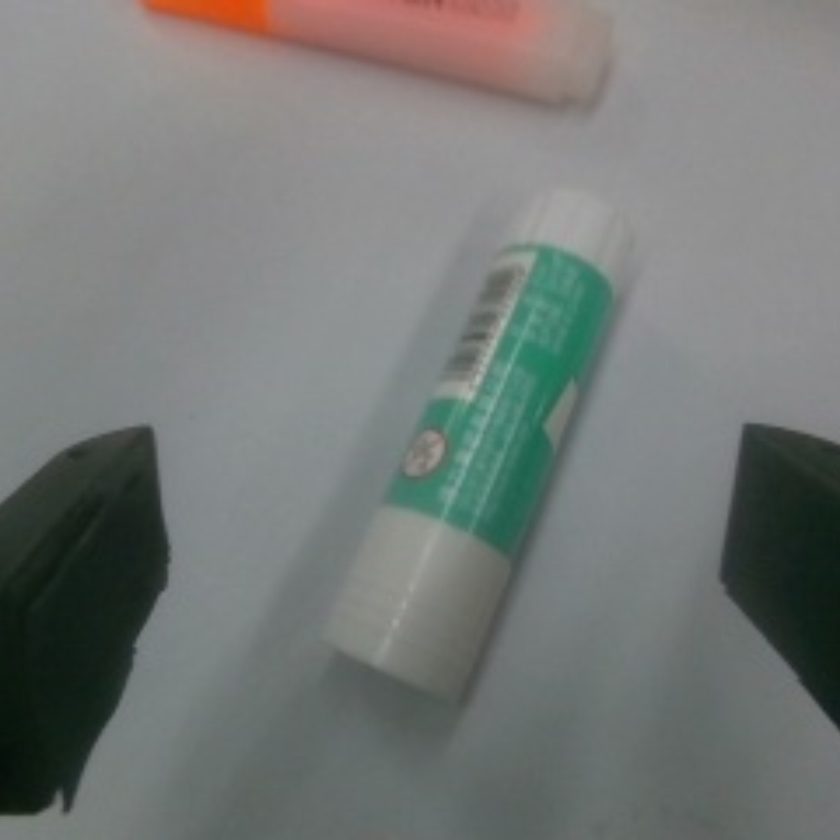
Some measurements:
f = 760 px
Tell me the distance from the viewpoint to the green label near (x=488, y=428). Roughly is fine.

Roughly 0.13 m.

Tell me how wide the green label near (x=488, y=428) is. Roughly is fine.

Roughly 0.02 m.

